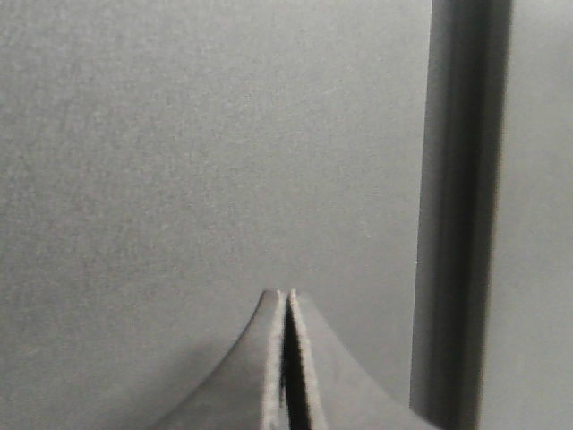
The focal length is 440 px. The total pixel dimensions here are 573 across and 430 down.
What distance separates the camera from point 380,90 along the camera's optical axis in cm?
21.7

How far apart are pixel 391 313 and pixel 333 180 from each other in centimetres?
9.0

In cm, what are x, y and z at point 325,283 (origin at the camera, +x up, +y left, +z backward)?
(-4.1, -1.8, -20.7)

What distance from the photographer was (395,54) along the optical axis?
220 mm

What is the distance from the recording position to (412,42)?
22.4 centimetres

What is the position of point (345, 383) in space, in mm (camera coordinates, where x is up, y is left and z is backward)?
(-31, -10, -74)

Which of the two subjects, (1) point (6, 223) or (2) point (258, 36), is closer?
(1) point (6, 223)

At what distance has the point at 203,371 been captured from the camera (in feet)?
0.546

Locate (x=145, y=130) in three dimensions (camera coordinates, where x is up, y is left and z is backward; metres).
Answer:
(0.022, 0.046, -0.145)

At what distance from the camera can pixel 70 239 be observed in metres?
0.132

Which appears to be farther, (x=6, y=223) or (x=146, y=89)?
(x=146, y=89)

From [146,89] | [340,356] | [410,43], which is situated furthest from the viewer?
[410,43]

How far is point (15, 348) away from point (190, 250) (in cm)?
5.8

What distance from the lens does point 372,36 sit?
209 millimetres

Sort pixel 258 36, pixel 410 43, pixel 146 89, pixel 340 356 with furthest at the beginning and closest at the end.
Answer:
pixel 410 43, pixel 258 36, pixel 146 89, pixel 340 356

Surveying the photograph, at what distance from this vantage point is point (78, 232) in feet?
0.436

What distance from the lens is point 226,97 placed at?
0.536ft

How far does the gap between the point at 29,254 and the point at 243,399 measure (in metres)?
0.088

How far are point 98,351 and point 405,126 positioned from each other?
17.4cm

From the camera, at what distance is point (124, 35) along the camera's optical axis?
13.8 cm

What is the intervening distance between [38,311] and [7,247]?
0.068 feet

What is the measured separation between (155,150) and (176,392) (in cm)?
8.7

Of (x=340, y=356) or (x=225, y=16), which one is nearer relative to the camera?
(x=340, y=356)
